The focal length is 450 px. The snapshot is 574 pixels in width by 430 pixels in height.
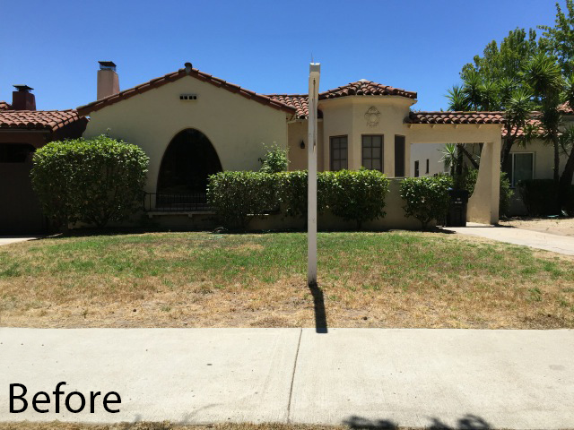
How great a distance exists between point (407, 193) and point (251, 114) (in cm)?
557

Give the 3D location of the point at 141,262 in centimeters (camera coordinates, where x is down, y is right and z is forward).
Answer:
(85, -263, 816)

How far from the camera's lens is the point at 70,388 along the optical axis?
3707 millimetres

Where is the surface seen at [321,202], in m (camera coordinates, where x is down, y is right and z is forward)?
(-0.37, 0.98, 12.81)

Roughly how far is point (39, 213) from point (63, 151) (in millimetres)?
2823

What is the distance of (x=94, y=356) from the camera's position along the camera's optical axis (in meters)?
4.31

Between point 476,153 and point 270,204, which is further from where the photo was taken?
point 476,153

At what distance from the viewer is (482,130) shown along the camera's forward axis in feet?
51.8

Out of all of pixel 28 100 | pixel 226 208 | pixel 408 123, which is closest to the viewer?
pixel 226 208

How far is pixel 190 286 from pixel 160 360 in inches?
98.1

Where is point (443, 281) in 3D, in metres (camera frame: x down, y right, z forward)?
(1.00, 2.35, 6.79)

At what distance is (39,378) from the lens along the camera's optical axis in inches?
153

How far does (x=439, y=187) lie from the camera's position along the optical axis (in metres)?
13.0

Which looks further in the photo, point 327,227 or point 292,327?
point 327,227

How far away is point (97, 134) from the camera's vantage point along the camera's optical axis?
14.4 m

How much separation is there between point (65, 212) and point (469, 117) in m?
13.3

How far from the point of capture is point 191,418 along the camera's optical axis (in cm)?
323

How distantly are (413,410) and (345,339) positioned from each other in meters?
1.45

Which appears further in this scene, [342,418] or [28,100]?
[28,100]

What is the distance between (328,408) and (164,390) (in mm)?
1329

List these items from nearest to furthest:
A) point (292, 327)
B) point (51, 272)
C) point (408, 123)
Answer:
point (292, 327) < point (51, 272) < point (408, 123)

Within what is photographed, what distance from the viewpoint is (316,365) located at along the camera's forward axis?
4.08 meters

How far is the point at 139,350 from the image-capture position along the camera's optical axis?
4.46 meters
